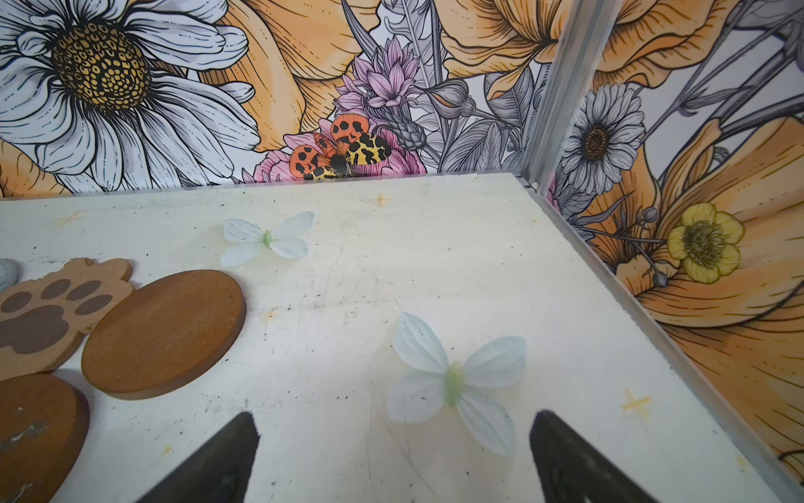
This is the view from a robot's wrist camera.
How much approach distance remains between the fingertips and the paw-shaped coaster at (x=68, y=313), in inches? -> Roughly 5.4 in ahead of the tips.
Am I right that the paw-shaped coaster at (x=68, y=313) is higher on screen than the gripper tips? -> Yes.
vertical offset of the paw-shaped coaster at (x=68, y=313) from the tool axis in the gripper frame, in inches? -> The up/down offset of the paw-shaped coaster at (x=68, y=313) from the tool axis, in gripper coordinates, is 2.1 in down.
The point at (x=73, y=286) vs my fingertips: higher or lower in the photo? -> The point at (x=73, y=286) is higher in the photo.
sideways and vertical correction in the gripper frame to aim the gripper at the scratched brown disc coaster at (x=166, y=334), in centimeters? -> Go 17.3 cm to the left and 5.3 cm down.
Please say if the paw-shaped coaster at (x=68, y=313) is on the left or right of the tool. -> Easy: left.
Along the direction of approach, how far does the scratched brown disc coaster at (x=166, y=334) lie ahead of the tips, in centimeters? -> 11.2 cm in the pointing direction.
